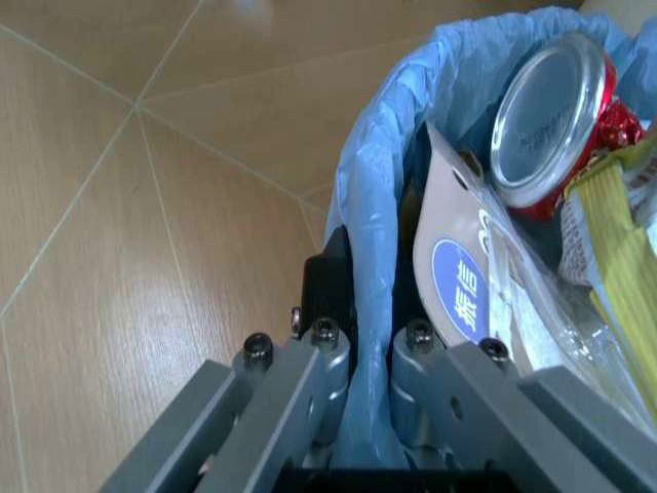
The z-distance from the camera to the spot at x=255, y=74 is 16.6 inches.
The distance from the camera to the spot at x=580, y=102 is 5.0 inches.
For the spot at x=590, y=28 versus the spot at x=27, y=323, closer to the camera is the spot at x=590, y=28.
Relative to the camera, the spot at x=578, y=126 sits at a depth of 5.0 inches.
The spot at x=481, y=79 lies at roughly 5.5 inches from the camera.
